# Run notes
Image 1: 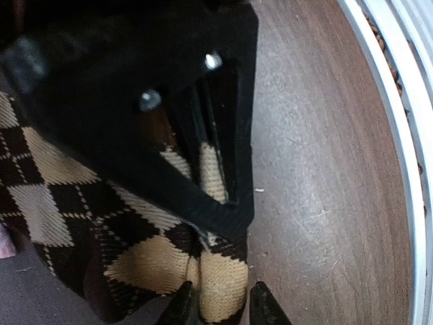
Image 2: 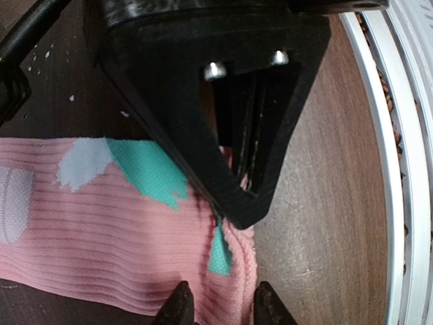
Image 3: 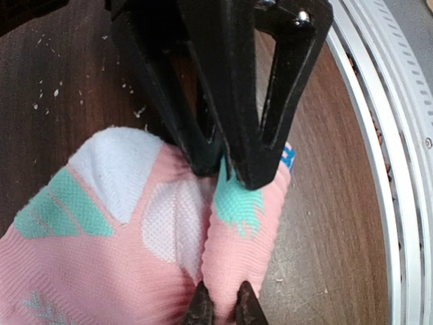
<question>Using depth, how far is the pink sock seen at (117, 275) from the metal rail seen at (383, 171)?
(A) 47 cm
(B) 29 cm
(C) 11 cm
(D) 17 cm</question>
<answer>D</answer>
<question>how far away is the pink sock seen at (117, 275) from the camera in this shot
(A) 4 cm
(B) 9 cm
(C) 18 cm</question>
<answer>B</answer>
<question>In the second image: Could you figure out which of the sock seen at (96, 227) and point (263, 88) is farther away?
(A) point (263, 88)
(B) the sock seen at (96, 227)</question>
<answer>B</answer>
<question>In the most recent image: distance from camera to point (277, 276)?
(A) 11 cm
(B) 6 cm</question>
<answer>A</answer>
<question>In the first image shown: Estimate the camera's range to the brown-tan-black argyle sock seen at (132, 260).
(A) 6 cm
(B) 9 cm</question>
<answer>B</answer>
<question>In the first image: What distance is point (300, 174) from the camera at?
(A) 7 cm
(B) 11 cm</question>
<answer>B</answer>
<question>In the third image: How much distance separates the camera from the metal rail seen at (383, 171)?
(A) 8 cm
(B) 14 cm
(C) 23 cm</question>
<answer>B</answer>
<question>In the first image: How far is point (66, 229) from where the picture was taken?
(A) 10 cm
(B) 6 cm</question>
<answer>A</answer>
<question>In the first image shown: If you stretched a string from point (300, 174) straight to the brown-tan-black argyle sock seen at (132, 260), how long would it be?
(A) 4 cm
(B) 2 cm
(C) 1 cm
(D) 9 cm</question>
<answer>D</answer>
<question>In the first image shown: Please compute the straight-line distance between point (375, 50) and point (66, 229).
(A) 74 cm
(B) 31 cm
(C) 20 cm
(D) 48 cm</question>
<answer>C</answer>
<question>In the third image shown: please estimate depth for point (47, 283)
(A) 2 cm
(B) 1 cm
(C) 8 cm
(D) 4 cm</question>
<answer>C</answer>
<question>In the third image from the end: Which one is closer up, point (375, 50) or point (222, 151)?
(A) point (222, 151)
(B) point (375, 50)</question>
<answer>A</answer>
